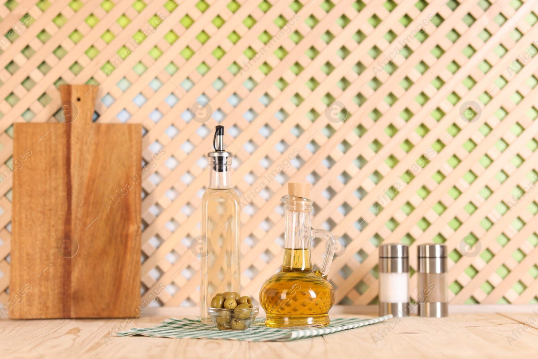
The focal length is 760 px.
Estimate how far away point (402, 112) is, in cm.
139.2
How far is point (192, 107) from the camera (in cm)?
134.8
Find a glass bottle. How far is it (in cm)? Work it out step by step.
Location: (219, 229)
Edges: (211, 321), (221, 126)
Span in pixels = √((221 - 211)² + (321 - 126)²) = 195 px
Real span ≈ 30.2 cm
Depth = focal length × real span / span in pixels = 760 × 30.2 / 195 = 117.7 cm
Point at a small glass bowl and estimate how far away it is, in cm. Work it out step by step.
Location: (233, 318)
Edges: (211, 318), (255, 317)
Span in pixels = √((255 - 211)² + (318 - 317)²) = 44 px
Real span ≈ 6.4 cm
Depth = focal length × real span / span in pixels = 760 × 6.4 / 44 = 110.5 cm
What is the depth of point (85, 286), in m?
1.269
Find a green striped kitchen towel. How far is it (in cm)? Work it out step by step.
Location: (246, 333)
Edges: (117, 333), (390, 316)
Span in pixels = √((390 - 117)² + (333 - 316)²) = 274 px
Real span ≈ 38.7 cm
Depth = focal length × real span / span in pixels = 760 × 38.7 / 274 = 107.3 cm
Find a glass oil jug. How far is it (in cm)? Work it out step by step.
Location: (297, 271)
Edges: (296, 327), (304, 184)
Span in pixels = √((304 - 296)² + (327 - 184)²) = 143 px
Real span ≈ 20.9 cm
Depth = focal length × real span / span in pixels = 760 × 20.9 / 143 = 111.1 cm
